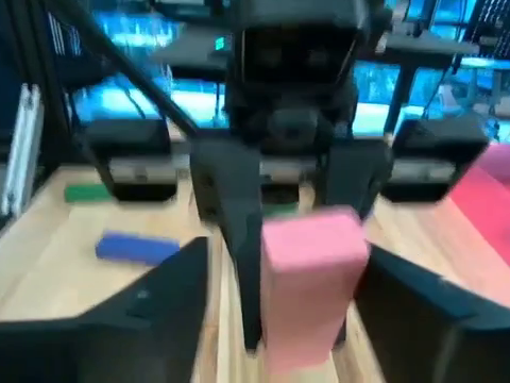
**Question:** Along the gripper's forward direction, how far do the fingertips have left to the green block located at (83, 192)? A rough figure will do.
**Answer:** 29 cm

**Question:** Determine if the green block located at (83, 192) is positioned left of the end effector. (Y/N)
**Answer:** Y

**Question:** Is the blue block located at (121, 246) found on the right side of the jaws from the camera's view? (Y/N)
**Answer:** N

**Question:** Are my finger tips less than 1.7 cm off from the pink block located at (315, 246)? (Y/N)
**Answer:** N

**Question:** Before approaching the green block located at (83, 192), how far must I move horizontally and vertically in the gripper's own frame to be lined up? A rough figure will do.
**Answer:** left: 21 cm / down: 9 cm

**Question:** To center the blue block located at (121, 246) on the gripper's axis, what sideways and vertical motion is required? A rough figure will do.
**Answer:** left: 14 cm / down: 11 cm

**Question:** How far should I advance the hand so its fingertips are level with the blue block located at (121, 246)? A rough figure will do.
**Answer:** 19 cm

